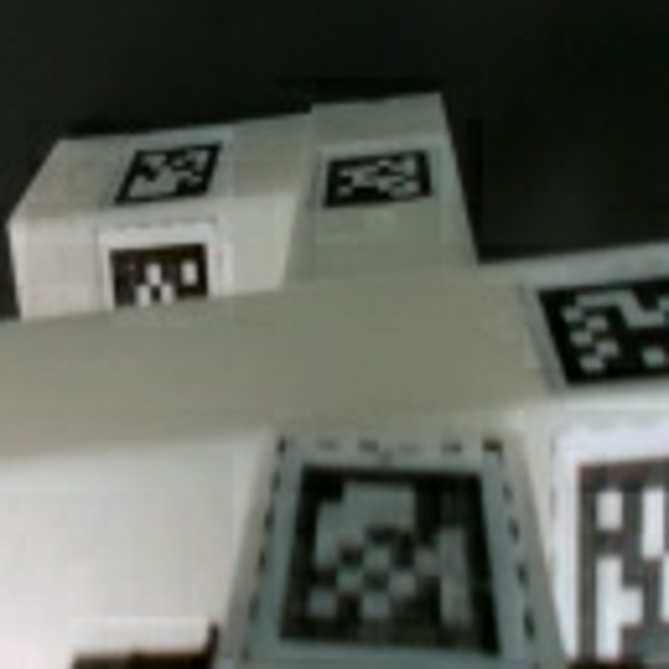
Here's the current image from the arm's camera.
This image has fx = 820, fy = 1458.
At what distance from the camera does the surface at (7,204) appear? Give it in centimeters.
19.9cm

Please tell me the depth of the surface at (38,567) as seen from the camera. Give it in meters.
0.103m

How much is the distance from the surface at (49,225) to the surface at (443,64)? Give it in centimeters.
8.9cm

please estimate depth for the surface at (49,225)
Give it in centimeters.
16.7cm

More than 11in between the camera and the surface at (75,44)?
no

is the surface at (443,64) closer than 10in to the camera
yes

